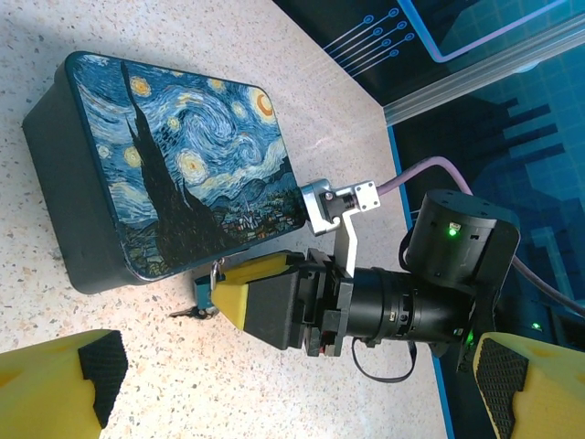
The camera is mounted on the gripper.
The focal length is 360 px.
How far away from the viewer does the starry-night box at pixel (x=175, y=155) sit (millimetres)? 218
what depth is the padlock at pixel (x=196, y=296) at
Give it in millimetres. 287
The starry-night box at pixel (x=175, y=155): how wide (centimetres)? 12.8
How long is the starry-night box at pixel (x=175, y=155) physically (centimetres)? 18.2
